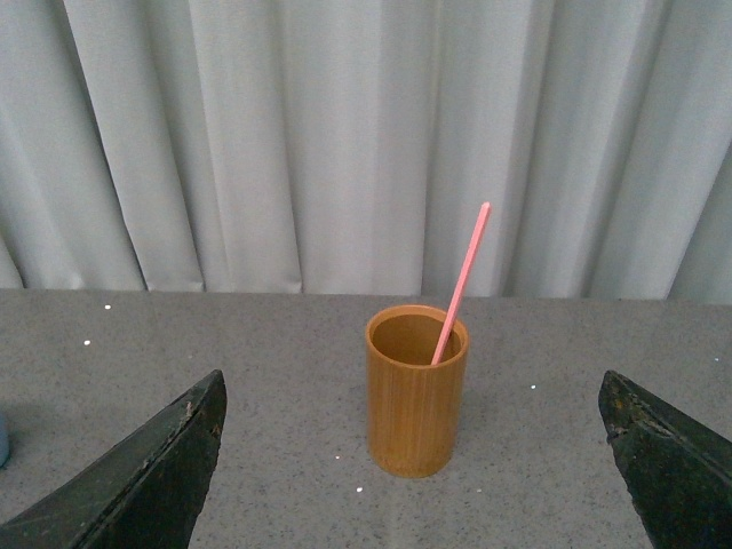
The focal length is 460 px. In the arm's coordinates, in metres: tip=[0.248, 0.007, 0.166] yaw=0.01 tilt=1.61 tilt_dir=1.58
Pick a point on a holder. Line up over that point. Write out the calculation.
Holder: pixel (415, 402)
Spot straight below the gripper: below the image
Error right in the image ~ 0.025 m
Error up in the image ~ 0.187 m
Image right, in the arm's axes = (cos(yaw), sin(yaw)) = (cos(0.01), sin(0.01)) = (1.000, 0.010)
Image up, in the arm's axes = (-sin(yaw), cos(yaw)) = (-0.010, 1.000)
Move = error right * image right + error up * image up = 0.025 * (1.000, 0.010) + 0.187 * (-0.010, 1.000) = (0.023, 0.187) m
New position = tip + move = (0.248, 0.007) + (0.023, 0.187) = (0.271, 0.194) m
Distance to move = sqrt(0.023**2 + 0.187**2) = 0.188 m
Lined up before the move (within 0.02 m)? 0.188 >= 0.02, so no
